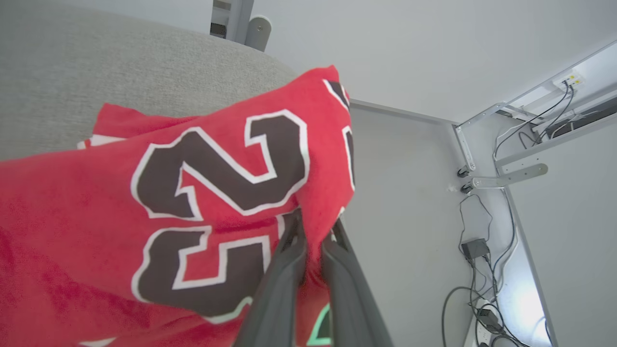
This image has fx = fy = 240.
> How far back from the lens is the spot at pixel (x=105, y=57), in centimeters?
22.8 centimeters
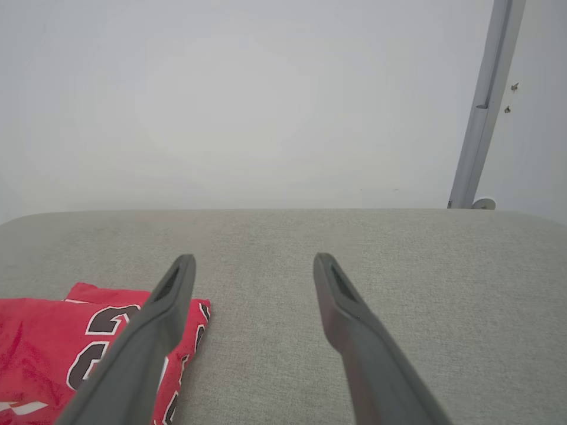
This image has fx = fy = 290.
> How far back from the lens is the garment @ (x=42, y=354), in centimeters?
22.7 centimeters
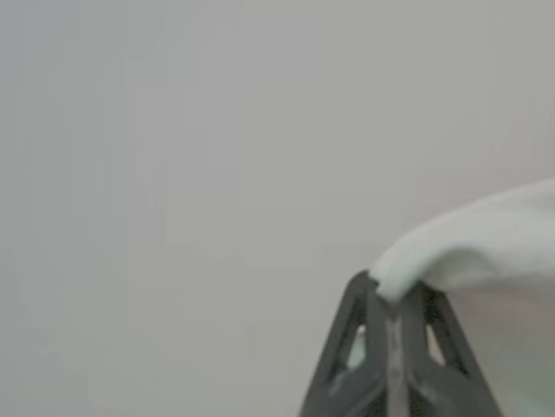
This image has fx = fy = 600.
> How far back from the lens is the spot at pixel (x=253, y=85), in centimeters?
31.6 centimeters
